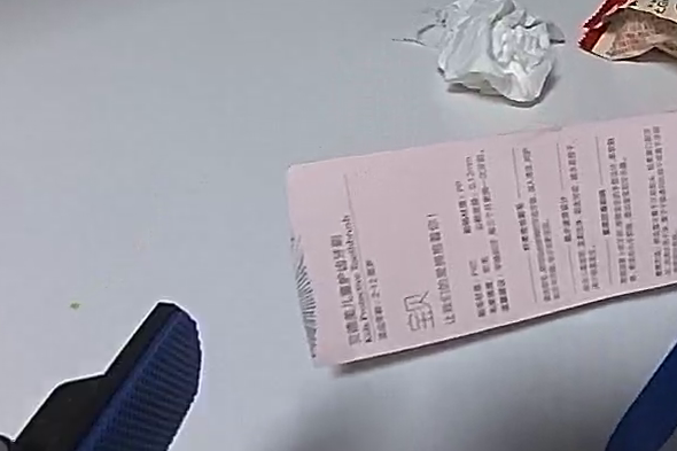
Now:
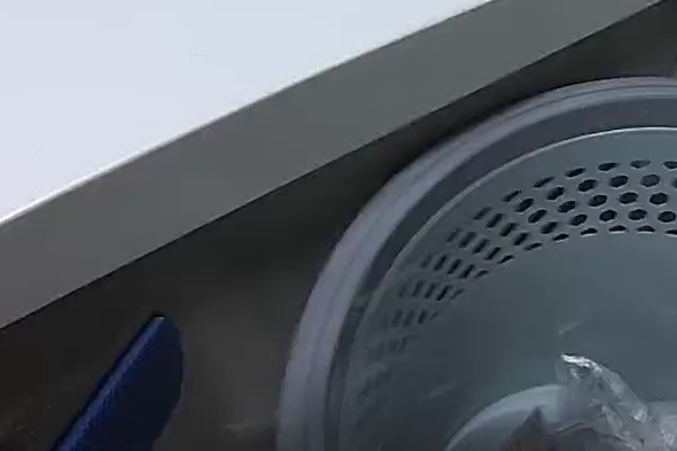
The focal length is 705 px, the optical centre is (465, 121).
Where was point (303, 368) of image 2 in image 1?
out of view
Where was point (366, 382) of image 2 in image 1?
out of view
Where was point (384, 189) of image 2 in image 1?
out of view
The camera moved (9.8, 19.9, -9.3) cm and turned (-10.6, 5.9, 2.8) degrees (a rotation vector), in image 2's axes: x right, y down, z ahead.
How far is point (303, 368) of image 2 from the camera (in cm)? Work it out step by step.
Same point in image 1: out of view, so can't triangulate
Depth by eye ≈ 19.0 cm
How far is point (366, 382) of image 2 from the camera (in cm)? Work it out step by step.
Same point in image 1: out of view, so can't triangulate
Depth by eye ≈ 23.3 cm
